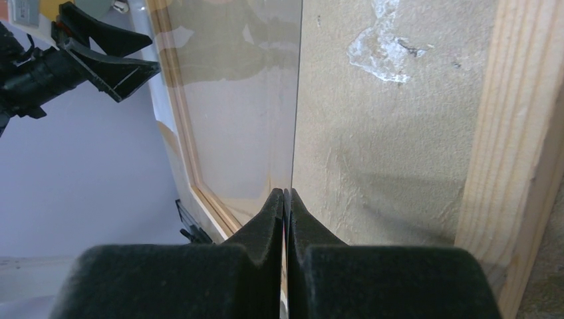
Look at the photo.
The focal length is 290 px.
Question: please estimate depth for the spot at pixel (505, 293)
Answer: 9.0cm

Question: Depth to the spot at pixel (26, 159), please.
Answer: 66.2cm

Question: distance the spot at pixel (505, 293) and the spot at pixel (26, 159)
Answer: 88.6cm

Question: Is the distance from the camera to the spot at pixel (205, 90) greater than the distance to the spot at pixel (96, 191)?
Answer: no

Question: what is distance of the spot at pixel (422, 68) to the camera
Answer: 10.1cm

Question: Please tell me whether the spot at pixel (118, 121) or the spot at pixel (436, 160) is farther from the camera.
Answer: the spot at pixel (118, 121)

